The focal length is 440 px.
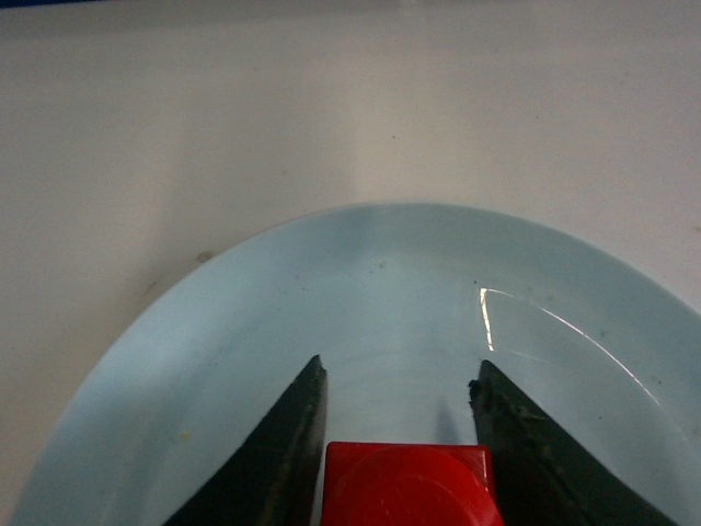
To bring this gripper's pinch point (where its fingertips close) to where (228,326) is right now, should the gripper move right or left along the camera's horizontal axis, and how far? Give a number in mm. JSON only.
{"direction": "left", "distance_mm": 49}

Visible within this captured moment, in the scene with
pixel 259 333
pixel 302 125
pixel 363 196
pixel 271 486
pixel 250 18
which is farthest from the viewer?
pixel 250 18

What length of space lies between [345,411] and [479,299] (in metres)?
0.051

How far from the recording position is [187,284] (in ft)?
0.409

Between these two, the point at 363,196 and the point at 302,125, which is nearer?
the point at 363,196

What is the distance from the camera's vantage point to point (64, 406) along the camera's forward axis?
0.130 m

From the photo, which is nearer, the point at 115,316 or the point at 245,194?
the point at 115,316

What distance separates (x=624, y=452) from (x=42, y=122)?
0.838 ft

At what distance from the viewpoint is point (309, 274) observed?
5.44 inches

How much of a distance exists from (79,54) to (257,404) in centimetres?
21.2

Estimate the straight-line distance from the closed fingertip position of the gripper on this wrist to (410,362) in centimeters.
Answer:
2.6

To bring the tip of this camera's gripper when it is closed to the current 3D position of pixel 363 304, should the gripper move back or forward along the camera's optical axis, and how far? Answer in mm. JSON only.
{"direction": "forward", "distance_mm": 34}

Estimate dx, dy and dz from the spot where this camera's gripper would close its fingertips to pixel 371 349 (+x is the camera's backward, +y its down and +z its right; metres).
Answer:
(-0.027, 0.000, -0.005)

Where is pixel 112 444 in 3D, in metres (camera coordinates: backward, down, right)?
(-0.114, 0.046, -0.065)

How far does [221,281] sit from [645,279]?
4.66 inches

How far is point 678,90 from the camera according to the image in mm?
179

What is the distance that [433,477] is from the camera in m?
0.064

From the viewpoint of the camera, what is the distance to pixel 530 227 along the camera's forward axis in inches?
5.07

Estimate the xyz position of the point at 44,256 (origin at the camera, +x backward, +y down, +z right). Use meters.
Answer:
(-0.159, -0.005, -0.116)

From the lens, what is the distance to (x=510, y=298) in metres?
0.131

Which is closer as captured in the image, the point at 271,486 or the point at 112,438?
the point at 271,486

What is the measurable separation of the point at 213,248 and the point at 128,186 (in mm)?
51

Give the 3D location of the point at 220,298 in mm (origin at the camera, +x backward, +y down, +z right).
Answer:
(-130, 8, -41)

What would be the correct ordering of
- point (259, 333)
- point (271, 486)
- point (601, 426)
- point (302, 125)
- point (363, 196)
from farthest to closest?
point (302, 125) → point (363, 196) → point (259, 333) → point (601, 426) → point (271, 486)

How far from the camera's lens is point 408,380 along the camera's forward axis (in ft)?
0.405

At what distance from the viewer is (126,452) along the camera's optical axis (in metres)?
0.115

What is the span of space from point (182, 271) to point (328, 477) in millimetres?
98
